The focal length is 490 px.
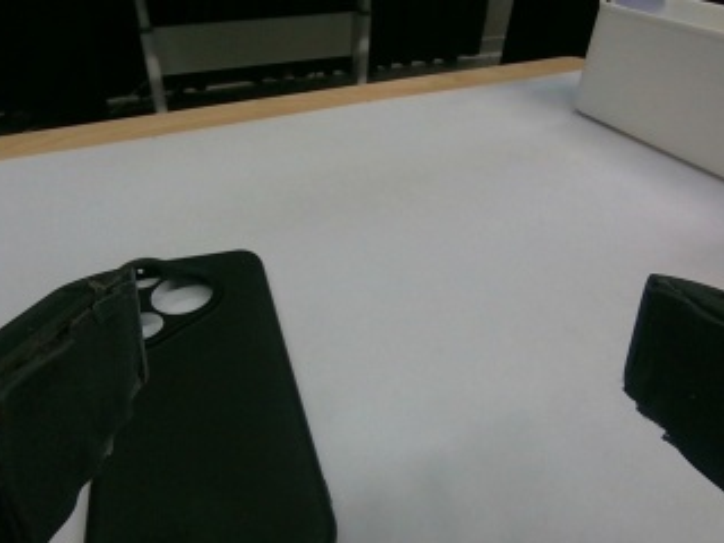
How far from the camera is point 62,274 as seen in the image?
0.248m

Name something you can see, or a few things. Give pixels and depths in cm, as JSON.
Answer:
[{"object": "case", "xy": [209, 417], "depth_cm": 18.1}, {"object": "tray wall", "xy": [695, 111], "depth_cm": 38.4}]

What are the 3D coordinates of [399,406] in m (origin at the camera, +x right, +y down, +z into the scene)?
(0.015, 0.056, 0.204)

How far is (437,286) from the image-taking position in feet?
0.871

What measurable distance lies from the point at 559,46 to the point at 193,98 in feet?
4.549

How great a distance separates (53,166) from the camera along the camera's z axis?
0.335 meters

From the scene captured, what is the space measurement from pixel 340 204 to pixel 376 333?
4.56 inches

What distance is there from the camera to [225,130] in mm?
397

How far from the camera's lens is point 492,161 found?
385 mm

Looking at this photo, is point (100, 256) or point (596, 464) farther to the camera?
point (100, 256)

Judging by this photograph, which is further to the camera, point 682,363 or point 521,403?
point 521,403

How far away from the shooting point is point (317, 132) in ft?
1.331

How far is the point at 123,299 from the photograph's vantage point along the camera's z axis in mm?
78

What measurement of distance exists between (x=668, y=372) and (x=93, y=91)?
174.6cm

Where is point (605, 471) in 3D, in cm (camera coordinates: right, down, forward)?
(9.2, 7.6, 18.9)

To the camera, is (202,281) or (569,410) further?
(202,281)

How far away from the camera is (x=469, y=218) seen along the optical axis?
32.0 cm

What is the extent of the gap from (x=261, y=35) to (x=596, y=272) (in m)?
1.619
